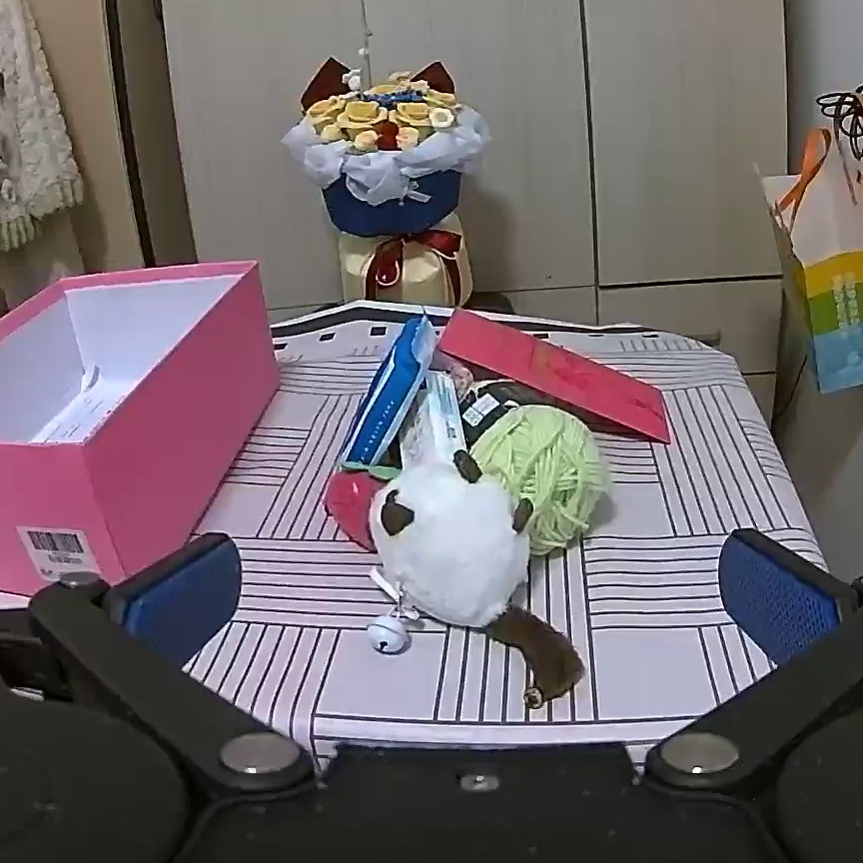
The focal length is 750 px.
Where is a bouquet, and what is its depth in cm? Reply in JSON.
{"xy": [394, 149], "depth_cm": 92.9}
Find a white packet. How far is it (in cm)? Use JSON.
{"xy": [443, 424], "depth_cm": 42.8}
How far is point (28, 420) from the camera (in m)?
0.542
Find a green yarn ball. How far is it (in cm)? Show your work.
Position in the image: (548, 468)
Edge pixels: (511, 411), (587, 532)
Span in pixels = sqrt((587 - 511)**2 + (532 - 411)**2) = 143 px
True span ~ 7.8 cm
Depth = focal length * true span / span in pixels = 750 * 7.8 / 143 = 40.9 cm
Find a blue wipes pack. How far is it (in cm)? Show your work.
Position in the image: (394, 394)
Edge pixels: (358, 471), (428, 314)
Span in pixels = sqrt((428 - 358)**2 + (471 - 314)**2) = 172 px
True span ~ 10.7 cm
Depth = focal length * true span / span in pixels = 750 * 10.7 / 172 = 46.7 cm
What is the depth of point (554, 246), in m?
1.249
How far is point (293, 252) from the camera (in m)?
1.255
